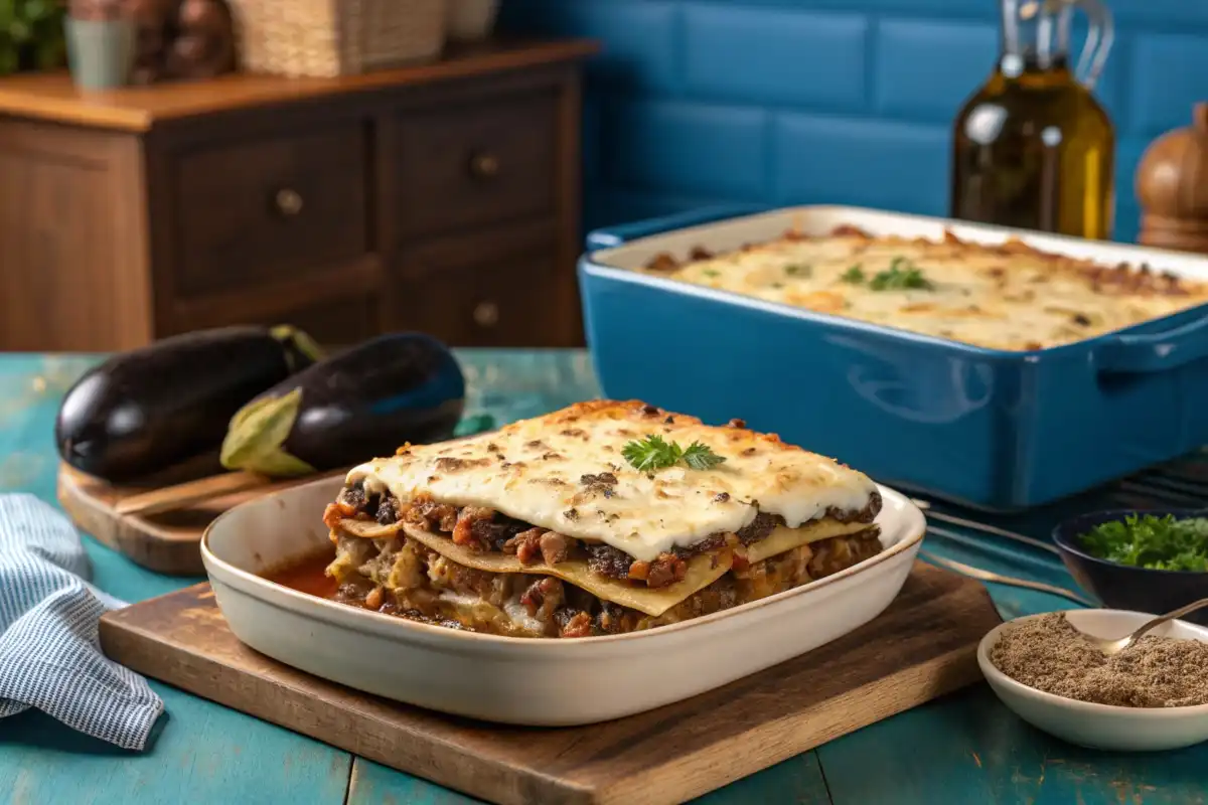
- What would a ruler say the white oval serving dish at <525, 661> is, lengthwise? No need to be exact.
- About 22 cm.
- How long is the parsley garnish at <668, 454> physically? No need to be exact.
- About 4 cm.
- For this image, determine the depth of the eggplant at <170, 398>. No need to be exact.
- About 115 cm.
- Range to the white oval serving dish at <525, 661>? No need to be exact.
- About 84 cm.
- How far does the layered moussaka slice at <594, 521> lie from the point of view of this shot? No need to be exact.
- About 87 cm.
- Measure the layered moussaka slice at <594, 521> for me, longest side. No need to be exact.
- About 20 cm.
